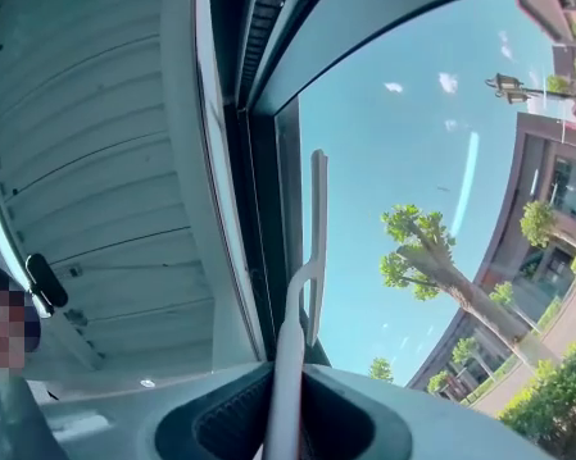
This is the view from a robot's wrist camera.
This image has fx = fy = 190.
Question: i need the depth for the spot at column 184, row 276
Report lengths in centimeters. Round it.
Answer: Maybe 147 centimeters.

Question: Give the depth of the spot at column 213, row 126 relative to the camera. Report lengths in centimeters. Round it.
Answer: 36 centimeters, roughly.

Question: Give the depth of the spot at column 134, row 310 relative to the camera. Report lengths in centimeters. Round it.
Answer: It's 142 centimeters away.

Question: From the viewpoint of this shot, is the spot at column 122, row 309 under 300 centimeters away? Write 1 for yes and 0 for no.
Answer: 1

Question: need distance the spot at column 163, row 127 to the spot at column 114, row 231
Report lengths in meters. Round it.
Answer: Around 0.83 meters.

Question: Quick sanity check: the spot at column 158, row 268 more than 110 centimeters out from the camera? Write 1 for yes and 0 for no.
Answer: 1

